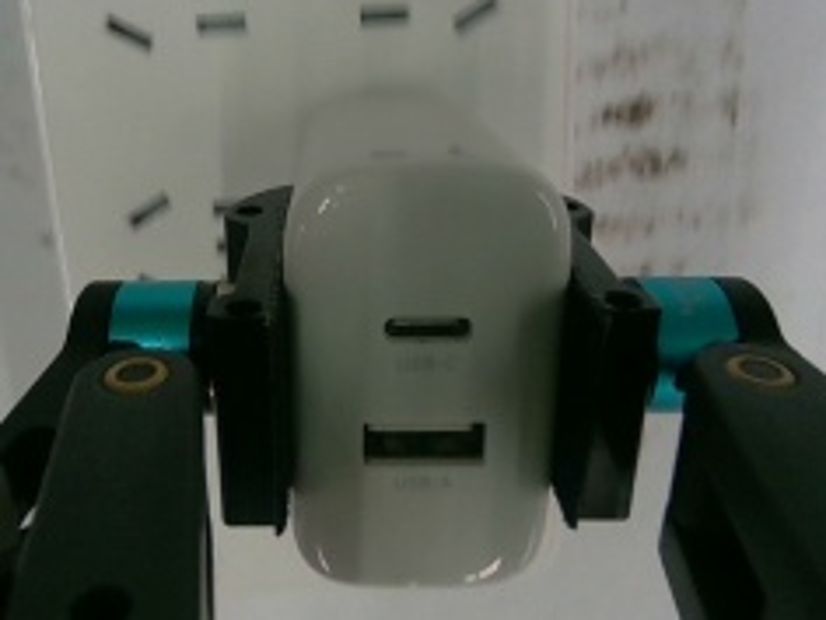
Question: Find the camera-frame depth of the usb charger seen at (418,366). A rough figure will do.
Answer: roughly 8 centimetres

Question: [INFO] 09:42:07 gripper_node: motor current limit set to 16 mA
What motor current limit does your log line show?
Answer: 16 mA

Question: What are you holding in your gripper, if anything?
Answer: A white USB charger

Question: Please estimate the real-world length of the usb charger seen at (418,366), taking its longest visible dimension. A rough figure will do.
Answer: roughly 7 centimetres

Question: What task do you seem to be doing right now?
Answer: Picking up or moving a charger

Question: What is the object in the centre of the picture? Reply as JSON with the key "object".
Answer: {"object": "white USB charger"}

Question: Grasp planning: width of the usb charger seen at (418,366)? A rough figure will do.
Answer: roughly 3 centimetres

